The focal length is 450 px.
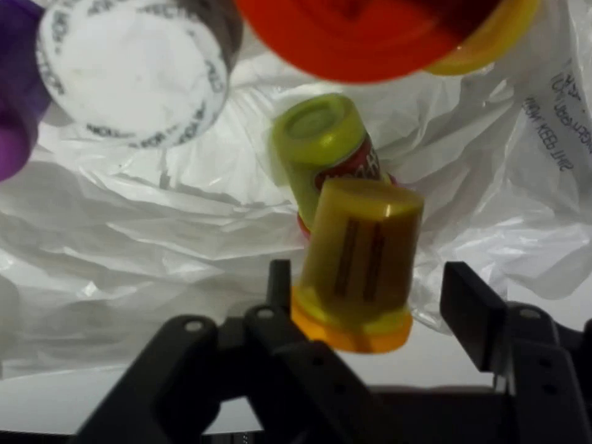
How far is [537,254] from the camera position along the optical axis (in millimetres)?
202

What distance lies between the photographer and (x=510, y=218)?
0.20 m

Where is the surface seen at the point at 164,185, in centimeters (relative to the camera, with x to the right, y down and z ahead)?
(-6.5, -1.8, 22.1)

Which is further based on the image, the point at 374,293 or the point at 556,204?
the point at 556,204

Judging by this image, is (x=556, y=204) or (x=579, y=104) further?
(x=556, y=204)

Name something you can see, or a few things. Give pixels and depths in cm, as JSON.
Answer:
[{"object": "yellow tub", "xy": [361, 252], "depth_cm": 14.8}, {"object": "yellow-green tub", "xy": [321, 138], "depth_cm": 17.6}]

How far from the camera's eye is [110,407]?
0.285 ft

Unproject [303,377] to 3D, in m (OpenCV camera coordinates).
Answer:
(0.001, 0.031, 0.090)

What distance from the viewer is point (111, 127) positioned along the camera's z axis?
105 mm

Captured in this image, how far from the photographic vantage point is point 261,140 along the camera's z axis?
0.682 ft

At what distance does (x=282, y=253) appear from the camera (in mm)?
220

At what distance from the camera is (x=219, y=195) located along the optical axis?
0.23 m

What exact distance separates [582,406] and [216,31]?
10.0 cm

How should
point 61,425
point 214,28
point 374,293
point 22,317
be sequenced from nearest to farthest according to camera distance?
1. point 214,28
2. point 374,293
3. point 22,317
4. point 61,425

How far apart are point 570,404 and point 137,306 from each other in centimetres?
15.9

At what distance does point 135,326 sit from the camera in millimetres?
183

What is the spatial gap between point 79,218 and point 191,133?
0.381 feet
